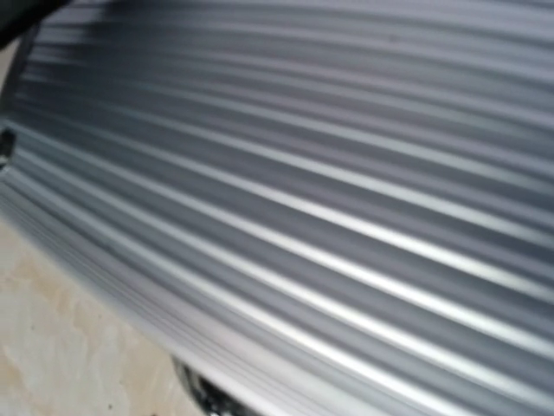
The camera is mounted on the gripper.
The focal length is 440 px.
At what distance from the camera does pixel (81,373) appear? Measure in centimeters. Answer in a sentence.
Its depth is about 16.0 cm.
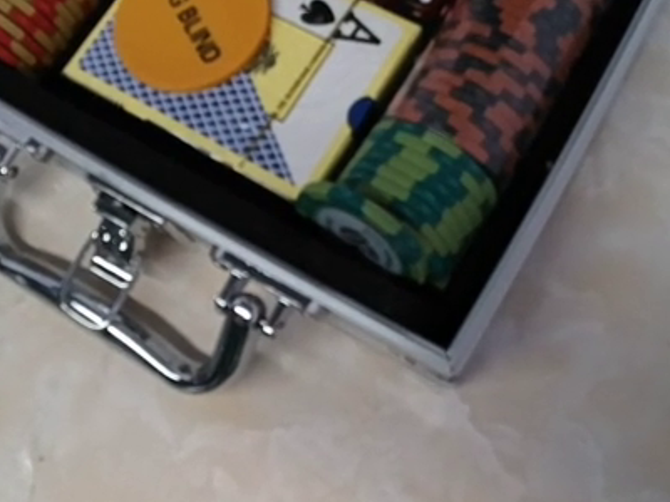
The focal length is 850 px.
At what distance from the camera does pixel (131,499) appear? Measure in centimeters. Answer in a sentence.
Its depth is about 23.8 cm.
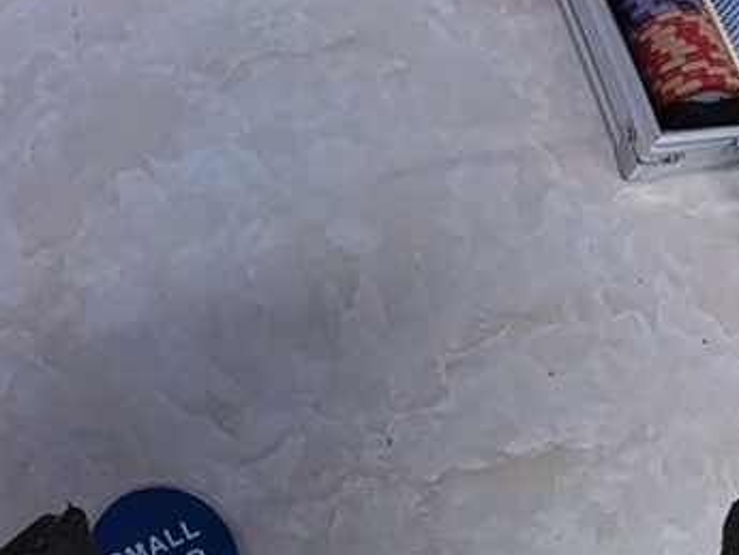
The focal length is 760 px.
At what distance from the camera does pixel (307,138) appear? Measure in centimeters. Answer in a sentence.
Its depth is about 28.1 cm.
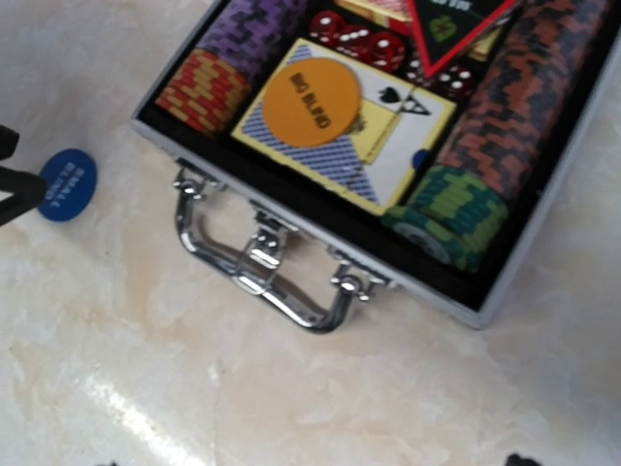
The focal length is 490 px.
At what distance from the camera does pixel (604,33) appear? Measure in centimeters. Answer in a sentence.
Its depth is about 20.3 cm.
